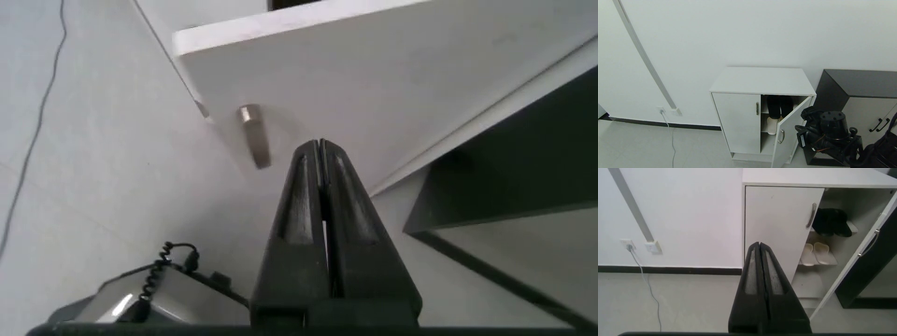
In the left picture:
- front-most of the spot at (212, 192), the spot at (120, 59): the spot at (212, 192)
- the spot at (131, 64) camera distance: 113.8cm
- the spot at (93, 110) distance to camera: 108.0cm
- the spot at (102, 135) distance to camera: 104.8cm
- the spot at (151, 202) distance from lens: 98.1cm
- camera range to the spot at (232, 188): 98.6cm
